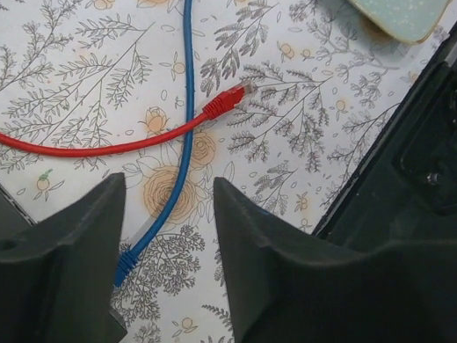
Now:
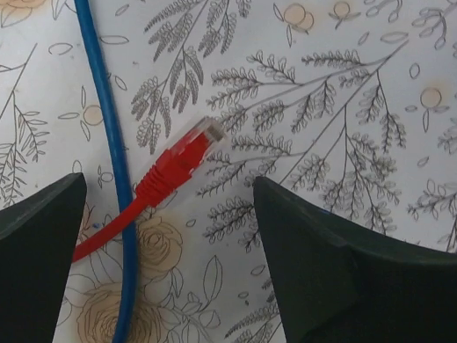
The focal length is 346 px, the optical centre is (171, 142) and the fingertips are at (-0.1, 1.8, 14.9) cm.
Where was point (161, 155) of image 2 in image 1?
[220, 94]
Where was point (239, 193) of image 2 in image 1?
[249, 129]
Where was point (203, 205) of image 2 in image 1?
[229, 131]
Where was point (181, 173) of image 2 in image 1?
[230, 104]
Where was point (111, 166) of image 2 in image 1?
[184, 97]
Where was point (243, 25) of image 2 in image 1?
[262, 46]
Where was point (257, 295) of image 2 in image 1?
[250, 188]
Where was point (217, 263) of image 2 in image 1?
[232, 166]
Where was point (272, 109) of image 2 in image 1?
[270, 90]
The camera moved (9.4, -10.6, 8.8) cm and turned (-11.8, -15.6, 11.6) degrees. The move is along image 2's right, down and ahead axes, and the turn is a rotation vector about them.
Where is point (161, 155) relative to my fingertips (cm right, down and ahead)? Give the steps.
In image 1: (220, 94)
Lens distortion: small
Without the rotation = (220, 94) rotated by (11.8, 15.6, -11.6) degrees = (308, -10)
Disparity in y = -10 - 155 = -165 px
Pixels from centre = -10 - 142 = -152 px
Depth = (focal length * move down - pixels from centre * move ahead) / disparity = (346 * (-10.6) - (-152) * 8.8) / (-165) = (-3667.6 - (-1337.6)) / (-165) = -2330 / (-165) = 14.1 cm
Right of the camera = (x - centre x) * depth / focal length = (161 - 171) * 14.1 / 346 = -0.4 cm
Down from the camera = (y - centre y) * depth / focal length = (155 - 142) * 14.1 / 346 = 0.5 cm
From the fingertips = (right, down, depth) - fingertips = (-0.4, 0.5, 14.1) - (-0.1, 1.8, 14.9) = (-0.3, -1.3, -0.8) cm
Between the fingers? maybe
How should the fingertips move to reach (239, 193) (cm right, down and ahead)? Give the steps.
In image 1: (249, 129)
Lens distortion: small
Without the rotation = (249, 129) rotated by (11.8, 15.6, -11.6) degrees = (349, 22)
Disparity in y = 22 - 193 = -171 px
Pixels from centre = 22 - 142 = -120 px
Depth = (focal length * move down - pixels from centre * move ahead) / disparity = (346 * (-10.6) - (-120) * 8.8) / (-171) = (-3667.6 - (-1056)) / (-171) = -2611.6 / (-171) = 15.3 cm
Right of the camera = (x - centre x) * depth / focal length = (239 - 171) * 15.3 / 346 = 3.0 cm
Down from the camera = (y - centre y) * depth / focal length = (193 - 142) * 15.3 / 346 = 2.3 cm
From the fingertips = (right, down, depth) - fingertips = (3.0, 2.3, 15.3) - (-0.1, 1.8, 14.9) = (3.1, 0.5, 0.4) cm
Between the fingers? maybe
